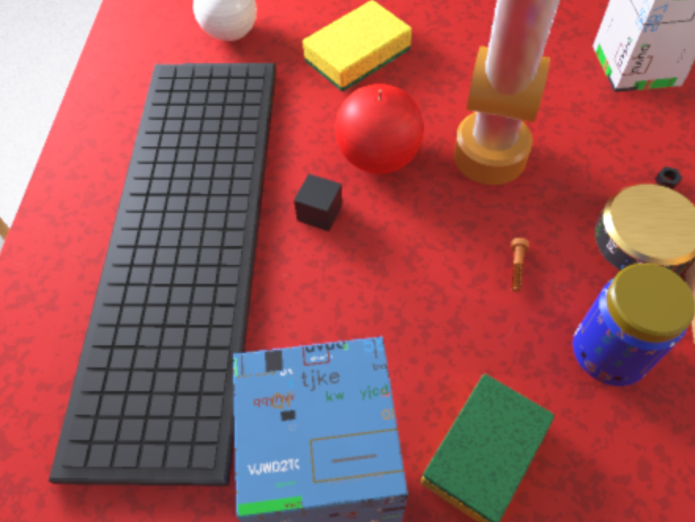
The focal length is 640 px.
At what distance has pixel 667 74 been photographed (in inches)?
25.84

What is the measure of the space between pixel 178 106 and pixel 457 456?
1.424 feet

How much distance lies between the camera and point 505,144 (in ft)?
1.909

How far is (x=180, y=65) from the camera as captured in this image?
27.16 inches

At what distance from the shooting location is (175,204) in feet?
1.938

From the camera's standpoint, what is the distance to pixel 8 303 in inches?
22.11

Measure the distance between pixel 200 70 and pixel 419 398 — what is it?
0.413 meters

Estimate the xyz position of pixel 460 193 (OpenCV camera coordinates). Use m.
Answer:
(0.107, -0.064, 0.609)

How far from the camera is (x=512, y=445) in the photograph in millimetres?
457

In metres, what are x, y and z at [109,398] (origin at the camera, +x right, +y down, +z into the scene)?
(-0.182, 0.105, 0.496)

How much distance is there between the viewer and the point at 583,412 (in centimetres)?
49.6

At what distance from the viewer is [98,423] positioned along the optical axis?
48.6 centimetres

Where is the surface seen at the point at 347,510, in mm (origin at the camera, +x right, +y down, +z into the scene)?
(0, 111, 286)

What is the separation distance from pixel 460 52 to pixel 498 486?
46.8 cm

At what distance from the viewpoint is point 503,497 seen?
0.439 m
